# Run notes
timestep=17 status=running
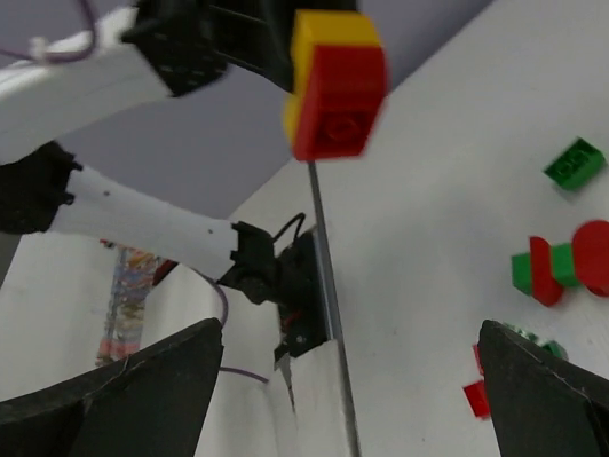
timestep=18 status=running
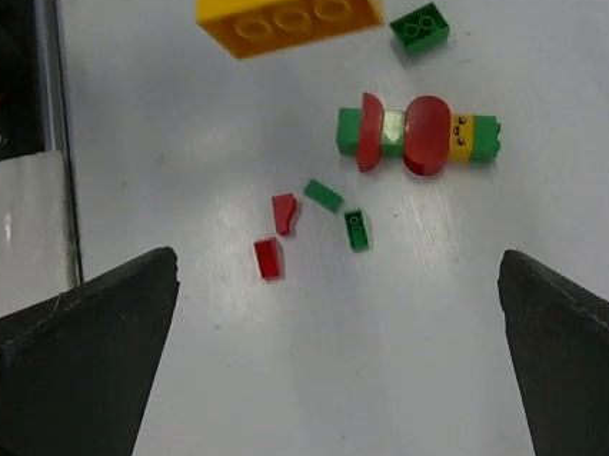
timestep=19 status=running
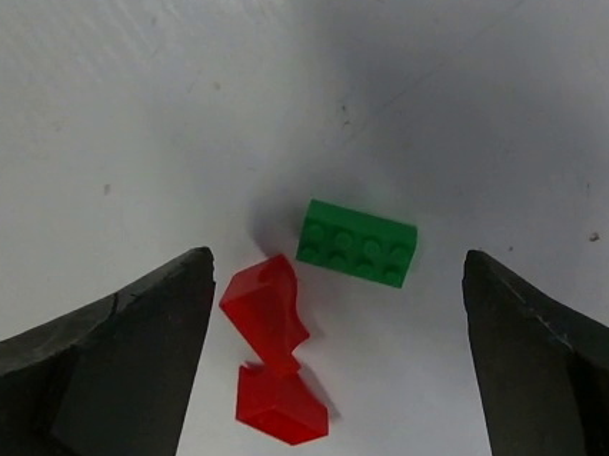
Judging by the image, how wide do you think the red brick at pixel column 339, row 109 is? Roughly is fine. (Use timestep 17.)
approx. 33 millimetres
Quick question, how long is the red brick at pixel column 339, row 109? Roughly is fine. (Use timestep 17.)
approx. 54 millimetres
